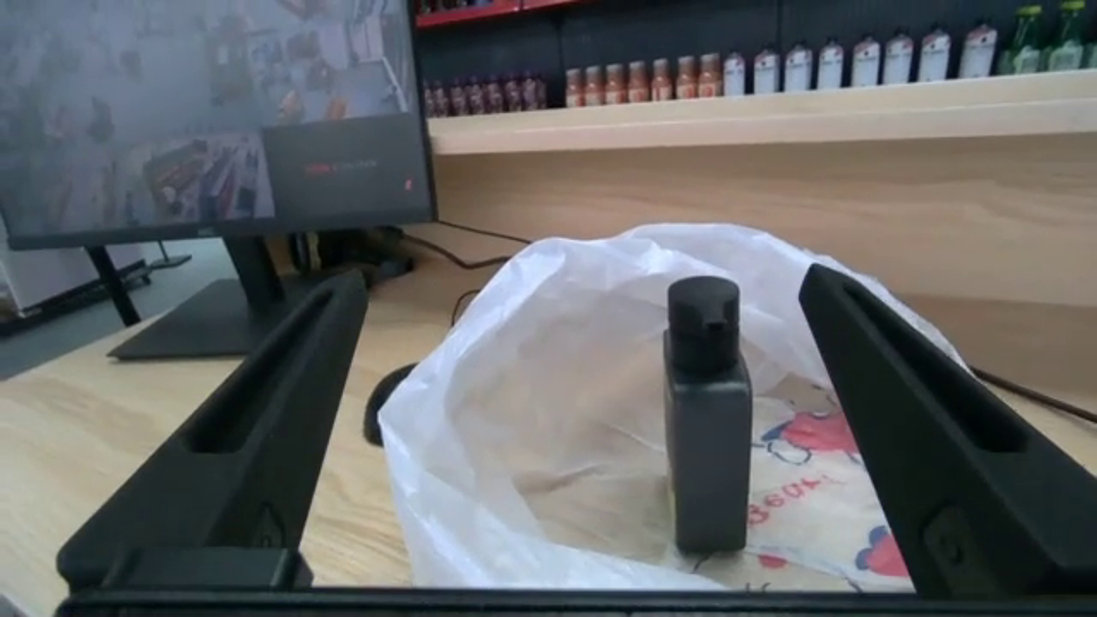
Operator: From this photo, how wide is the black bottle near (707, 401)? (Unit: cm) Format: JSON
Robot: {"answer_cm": 3.7}
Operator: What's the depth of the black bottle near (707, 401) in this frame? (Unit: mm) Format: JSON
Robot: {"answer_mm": 248}
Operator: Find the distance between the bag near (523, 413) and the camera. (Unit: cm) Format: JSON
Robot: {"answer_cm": 33.4}
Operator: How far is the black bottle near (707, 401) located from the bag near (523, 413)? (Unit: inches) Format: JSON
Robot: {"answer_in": 4.8}
